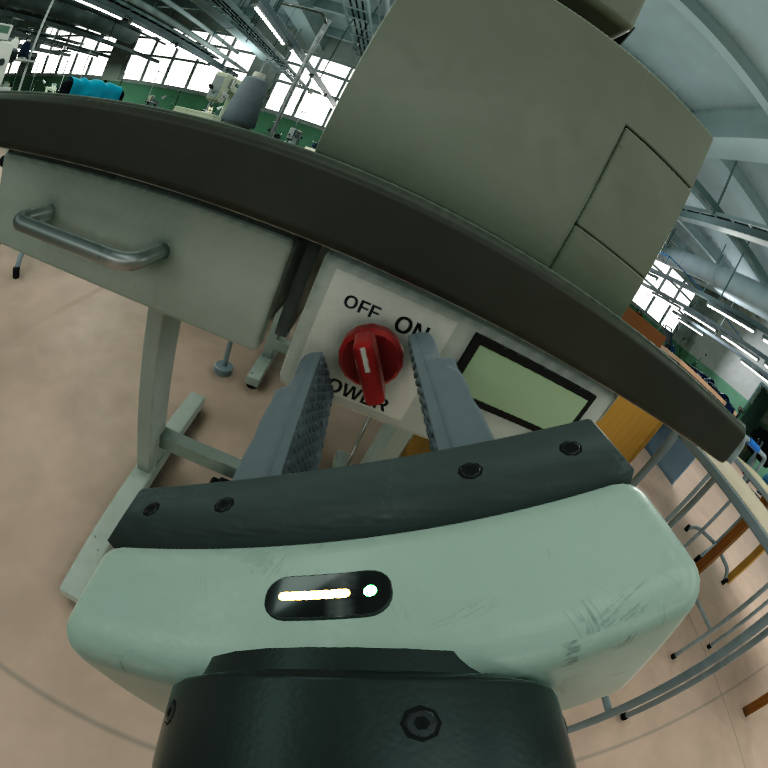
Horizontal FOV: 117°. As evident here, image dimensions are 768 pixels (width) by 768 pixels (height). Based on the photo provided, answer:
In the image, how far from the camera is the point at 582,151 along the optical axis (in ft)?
0.649

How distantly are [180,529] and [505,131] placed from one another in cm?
26.2

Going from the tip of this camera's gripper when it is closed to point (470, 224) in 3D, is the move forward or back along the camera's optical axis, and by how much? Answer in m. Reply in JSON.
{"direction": "back", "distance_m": 0.026}

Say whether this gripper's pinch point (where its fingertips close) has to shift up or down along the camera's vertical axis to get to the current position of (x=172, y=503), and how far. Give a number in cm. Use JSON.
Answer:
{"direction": "down", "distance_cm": 3.7}

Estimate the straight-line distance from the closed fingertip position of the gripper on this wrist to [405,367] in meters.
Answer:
0.027

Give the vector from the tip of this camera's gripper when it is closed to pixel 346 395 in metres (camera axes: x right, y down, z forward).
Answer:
(-0.014, 0.016, 0.029)

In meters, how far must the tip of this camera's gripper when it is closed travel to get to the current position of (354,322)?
0.025

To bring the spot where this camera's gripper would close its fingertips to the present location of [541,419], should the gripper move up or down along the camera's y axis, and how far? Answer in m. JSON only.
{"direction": "down", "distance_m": 0.032}

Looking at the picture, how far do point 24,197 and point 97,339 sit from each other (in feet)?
3.894

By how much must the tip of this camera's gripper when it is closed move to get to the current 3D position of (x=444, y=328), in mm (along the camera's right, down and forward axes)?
(39, -20, 8)

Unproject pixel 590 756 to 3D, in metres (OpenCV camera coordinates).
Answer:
(0.540, 0.974, 0.524)

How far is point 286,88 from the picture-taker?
670.2 centimetres

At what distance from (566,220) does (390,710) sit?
0.902 feet

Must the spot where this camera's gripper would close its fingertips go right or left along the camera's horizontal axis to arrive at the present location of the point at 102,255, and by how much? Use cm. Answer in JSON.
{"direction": "left", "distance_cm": 12.9}

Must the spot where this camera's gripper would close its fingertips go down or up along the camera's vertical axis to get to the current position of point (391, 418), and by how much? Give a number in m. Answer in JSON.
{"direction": "down", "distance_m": 0.030}

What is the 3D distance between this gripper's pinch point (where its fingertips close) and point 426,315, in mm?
39

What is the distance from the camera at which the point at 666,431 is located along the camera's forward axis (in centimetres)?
278.6

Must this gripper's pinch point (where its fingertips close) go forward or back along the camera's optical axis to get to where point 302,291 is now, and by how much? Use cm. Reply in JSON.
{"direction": "forward", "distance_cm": 2.8}

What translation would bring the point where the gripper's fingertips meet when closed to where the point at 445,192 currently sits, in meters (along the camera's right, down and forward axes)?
(0.047, -0.114, 0.033)

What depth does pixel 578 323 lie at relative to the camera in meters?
0.178
